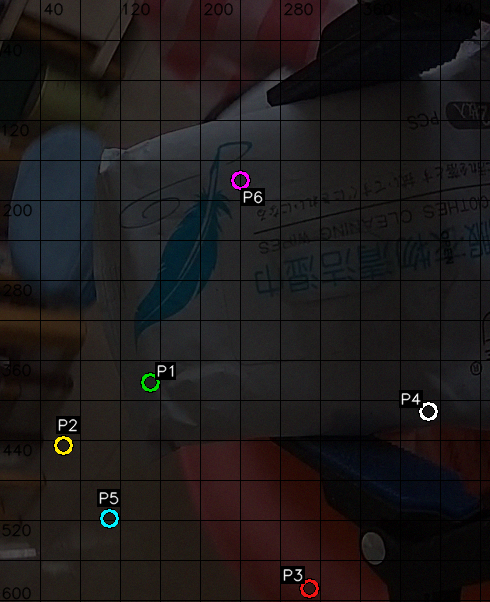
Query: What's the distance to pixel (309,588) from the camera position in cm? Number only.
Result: 17.7
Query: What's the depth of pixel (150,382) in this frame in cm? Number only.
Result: 11.8
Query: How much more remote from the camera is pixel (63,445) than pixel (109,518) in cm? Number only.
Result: 21.4
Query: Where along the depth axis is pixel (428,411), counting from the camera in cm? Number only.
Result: 9.6
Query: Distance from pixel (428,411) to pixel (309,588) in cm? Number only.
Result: 13.1
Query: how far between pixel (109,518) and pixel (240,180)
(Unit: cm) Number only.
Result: 130.2
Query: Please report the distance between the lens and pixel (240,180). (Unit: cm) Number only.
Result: 10.5
